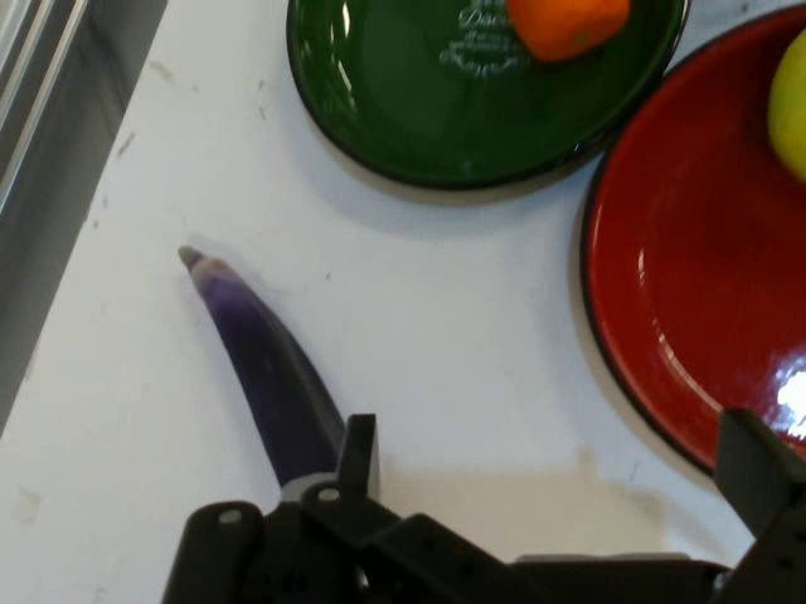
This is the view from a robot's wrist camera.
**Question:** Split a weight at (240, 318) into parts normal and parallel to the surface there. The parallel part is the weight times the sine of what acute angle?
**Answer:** Roughly 5 degrees

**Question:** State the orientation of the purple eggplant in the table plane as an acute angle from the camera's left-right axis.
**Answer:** Roughly 60 degrees

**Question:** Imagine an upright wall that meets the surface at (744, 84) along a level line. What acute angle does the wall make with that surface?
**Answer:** Roughly 37 degrees

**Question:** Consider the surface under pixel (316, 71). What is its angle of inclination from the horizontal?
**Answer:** Roughly 55 degrees

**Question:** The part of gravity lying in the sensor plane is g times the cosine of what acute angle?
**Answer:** Roughly 70 degrees

